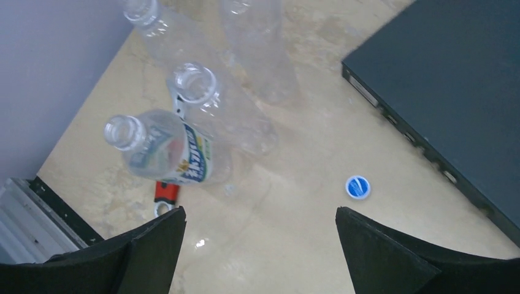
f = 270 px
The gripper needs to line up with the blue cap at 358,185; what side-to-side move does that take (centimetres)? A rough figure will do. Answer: About 12 cm right.
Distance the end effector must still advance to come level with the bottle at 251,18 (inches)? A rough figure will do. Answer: Still 7 in.
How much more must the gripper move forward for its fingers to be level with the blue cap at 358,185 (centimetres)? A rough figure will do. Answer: 13 cm from the fingertips.
